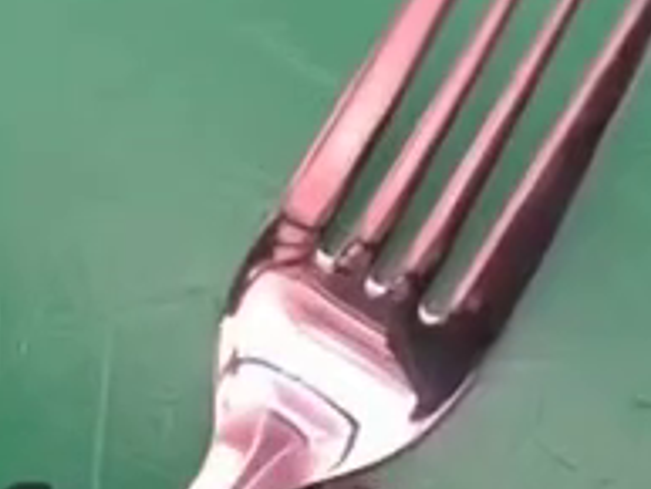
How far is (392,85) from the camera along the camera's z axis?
5.02 inches

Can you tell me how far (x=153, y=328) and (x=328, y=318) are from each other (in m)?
0.019

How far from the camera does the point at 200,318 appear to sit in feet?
0.392

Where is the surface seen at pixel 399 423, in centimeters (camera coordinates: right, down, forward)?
(0.7, 1.8, 11.5)

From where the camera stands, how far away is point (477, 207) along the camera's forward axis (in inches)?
4.82

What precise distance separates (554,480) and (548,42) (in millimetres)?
48

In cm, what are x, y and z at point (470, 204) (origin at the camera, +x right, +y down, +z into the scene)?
(1.5, -0.4, 12.3)

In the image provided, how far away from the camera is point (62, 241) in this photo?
4.83 inches

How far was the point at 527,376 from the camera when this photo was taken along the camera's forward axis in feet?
0.383

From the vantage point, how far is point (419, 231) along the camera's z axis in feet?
0.400

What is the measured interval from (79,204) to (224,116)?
0.019 m

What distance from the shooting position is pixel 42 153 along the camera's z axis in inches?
4.98

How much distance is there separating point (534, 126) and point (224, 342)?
0.040m

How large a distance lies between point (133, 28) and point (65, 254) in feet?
0.095

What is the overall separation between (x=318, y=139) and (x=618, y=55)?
3.2 centimetres

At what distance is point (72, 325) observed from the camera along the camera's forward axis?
0.392 feet

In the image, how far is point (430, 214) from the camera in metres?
0.122

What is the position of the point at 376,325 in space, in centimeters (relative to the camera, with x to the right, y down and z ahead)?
(0.5, 0.9, 11.8)
